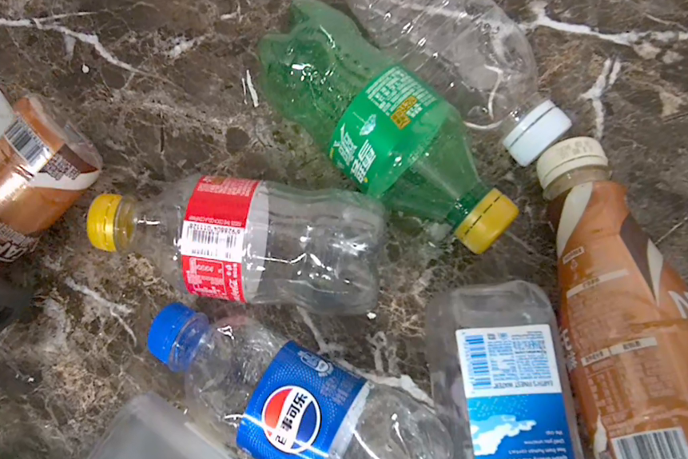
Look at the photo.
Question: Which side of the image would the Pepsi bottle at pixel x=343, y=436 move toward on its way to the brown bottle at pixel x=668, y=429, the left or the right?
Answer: right

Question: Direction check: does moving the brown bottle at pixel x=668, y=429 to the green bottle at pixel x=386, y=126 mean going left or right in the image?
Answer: left

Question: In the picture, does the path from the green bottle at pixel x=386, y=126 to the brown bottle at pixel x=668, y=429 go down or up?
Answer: down

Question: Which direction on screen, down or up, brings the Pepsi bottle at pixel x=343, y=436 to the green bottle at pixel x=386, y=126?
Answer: up

